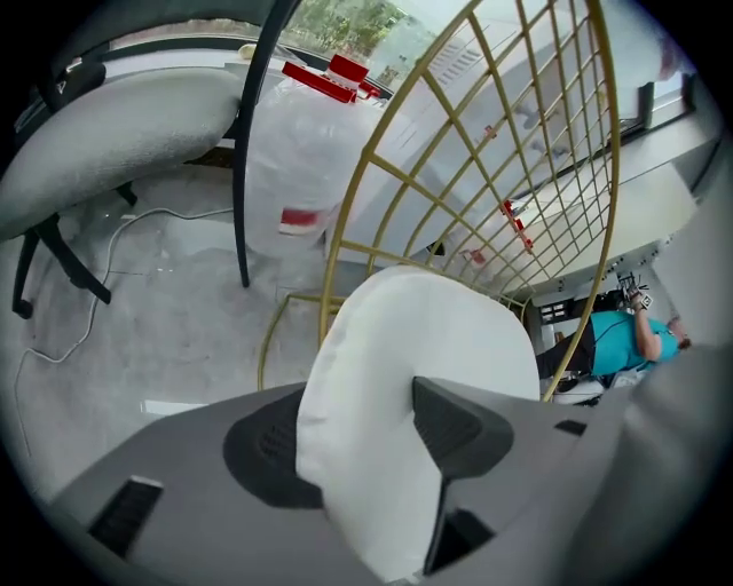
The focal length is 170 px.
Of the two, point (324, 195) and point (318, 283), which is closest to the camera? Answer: Looks like point (324, 195).
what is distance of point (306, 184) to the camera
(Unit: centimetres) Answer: Around 27.0 centimetres.
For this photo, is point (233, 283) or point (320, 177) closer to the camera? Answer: Pretty sure it's point (320, 177).
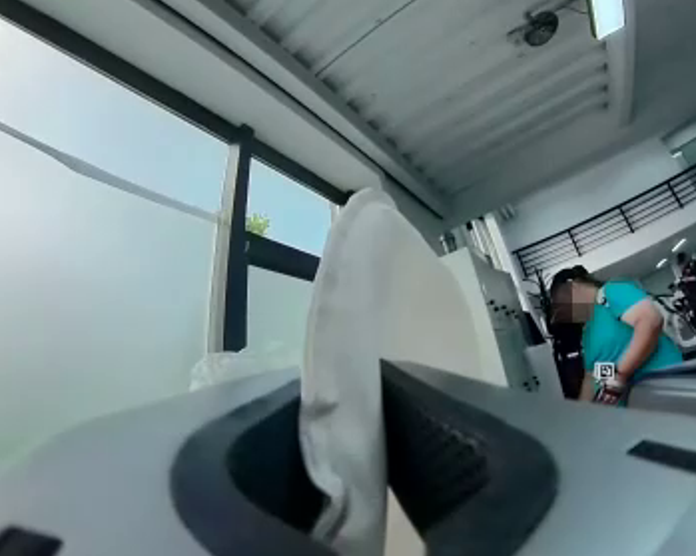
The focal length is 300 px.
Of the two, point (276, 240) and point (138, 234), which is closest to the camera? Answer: Looks like point (138, 234).
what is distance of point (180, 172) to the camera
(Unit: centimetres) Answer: Around 116.6 centimetres.
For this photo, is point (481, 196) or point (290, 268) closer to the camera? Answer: Pretty sure it's point (290, 268).
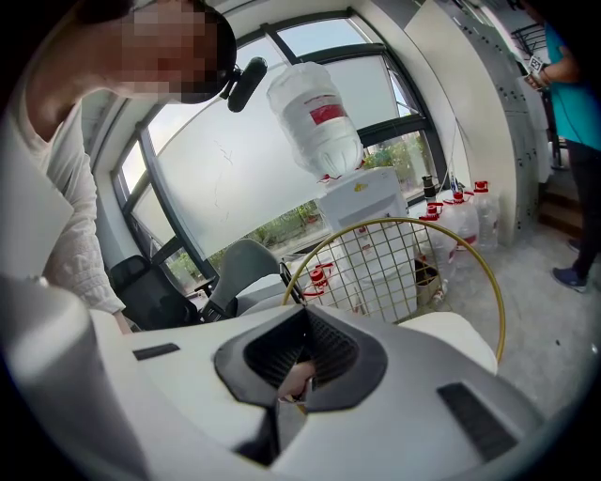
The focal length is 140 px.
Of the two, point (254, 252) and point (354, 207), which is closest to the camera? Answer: Looks like point (354, 207).
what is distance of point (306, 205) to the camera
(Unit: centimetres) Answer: Around 117.9 centimetres.
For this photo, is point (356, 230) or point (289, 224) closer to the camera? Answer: Pretty sure it's point (356, 230).
